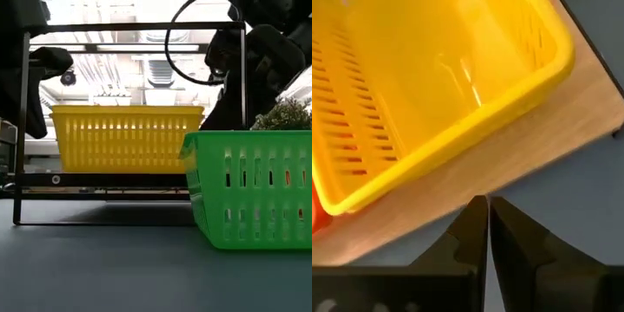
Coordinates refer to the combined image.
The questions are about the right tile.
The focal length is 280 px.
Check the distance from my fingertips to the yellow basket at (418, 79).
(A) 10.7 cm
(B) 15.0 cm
A
